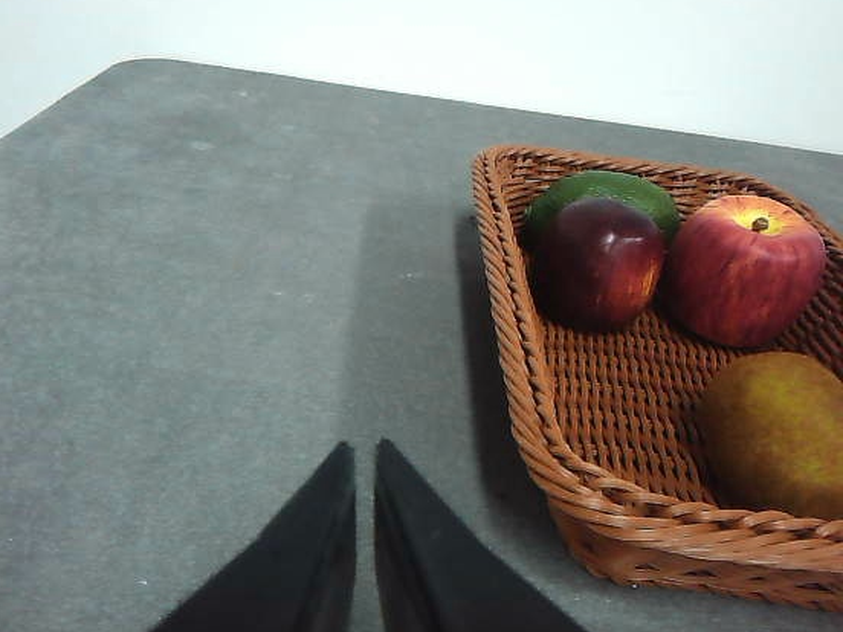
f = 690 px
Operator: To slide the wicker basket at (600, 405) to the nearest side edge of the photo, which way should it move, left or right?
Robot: right
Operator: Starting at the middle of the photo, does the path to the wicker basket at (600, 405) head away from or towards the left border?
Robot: away from
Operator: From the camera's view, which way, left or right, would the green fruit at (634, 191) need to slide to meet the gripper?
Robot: left
